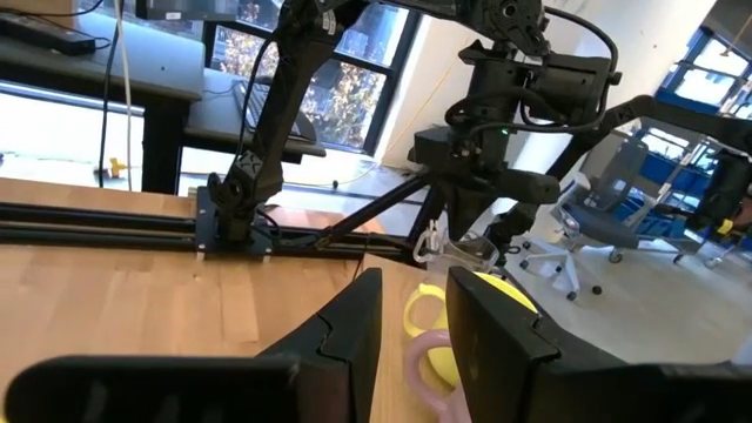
Shift needed to aim at the yellow-green mug seen at <440, 358>, excluding any forward motion, in inches?
Move 1.7 inches right and 7.3 inches down.
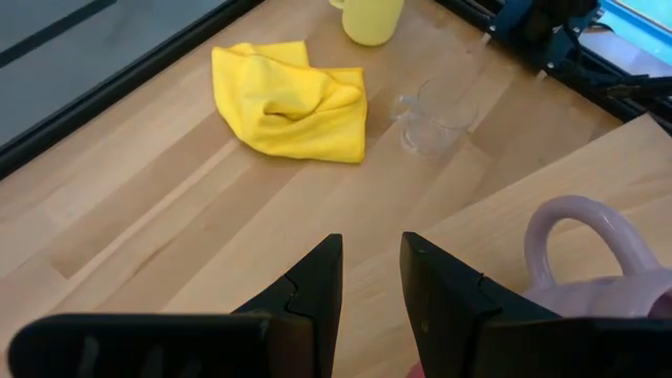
Shift needed to aim at the handle seen at <406, 101>, excluding any forward motion, in inches?
Move 3.4 inches right and 0.4 inches up.
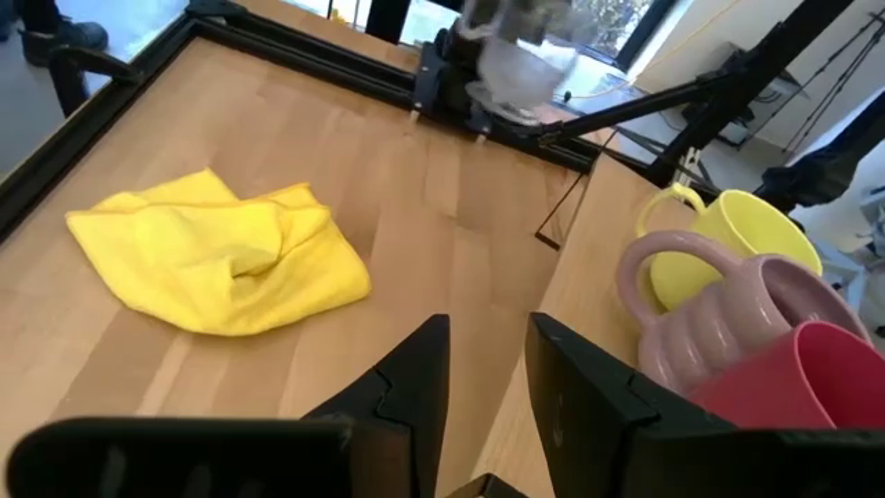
Shift needed to aim at the red cup, excluding any forward motion, in inches?
Move 5.0 inches right and 1.9 inches down.
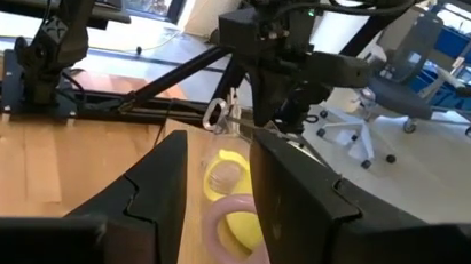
Shift needed to aim at the yellow-green mug, excluding any forward motion, in inches?
Move 1.7 inches right and 7.4 inches down.
